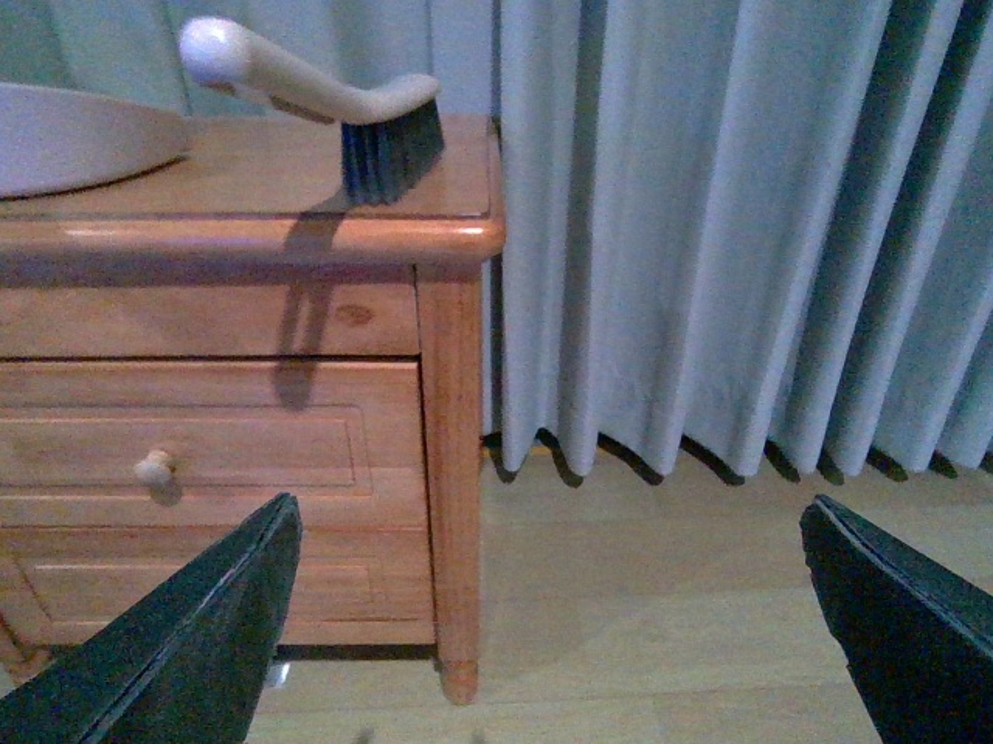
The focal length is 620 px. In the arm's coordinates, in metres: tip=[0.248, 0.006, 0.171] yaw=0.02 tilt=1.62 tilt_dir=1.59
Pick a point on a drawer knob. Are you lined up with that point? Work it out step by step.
Drawer knob: at (154, 465)
Where the gripper would land if lowered vertically: below the picture
Gap right in the picture ≈ -0.258 m
Gap up in the picture ≈ 0.276 m
Picture right, in the arm's axes = (cos(yaw), sin(yaw)) = (cos(0.02), sin(0.02)) = (1.000, 0.020)
Picture up, in the arm's axes = (-sin(yaw), cos(yaw)) = (-0.020, 1.000)
Move = gap right × picture right + gap up × picture up = -0.258 × (1.000, 0.020) + 0.276 × (-0.020, 1.000) = (-0.264, 0.271) m
Goal = tip + move = (0.248, 0.006) + (-0.264, 0.271) = (-0.016, 0.277) m
Length of the move = √((-0.264)² + 0.271²) = 0.378 m
Lined up (within 0.02 m)? 0.378 ≥ 0.02, so no
